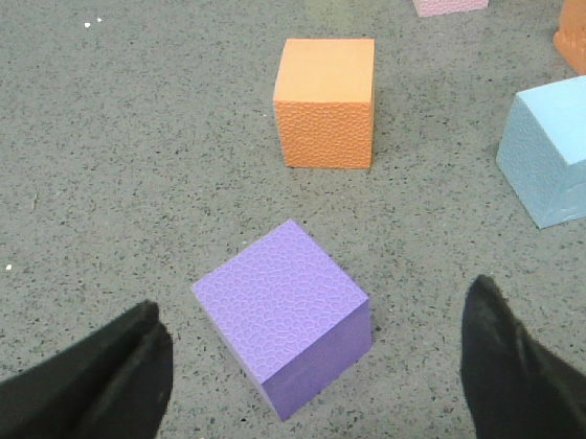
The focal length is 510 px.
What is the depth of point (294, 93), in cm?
30.8
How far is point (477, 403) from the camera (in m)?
0.104
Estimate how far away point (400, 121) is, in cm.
37.5
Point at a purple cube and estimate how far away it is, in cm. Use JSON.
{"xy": [290, 314], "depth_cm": 22.6}
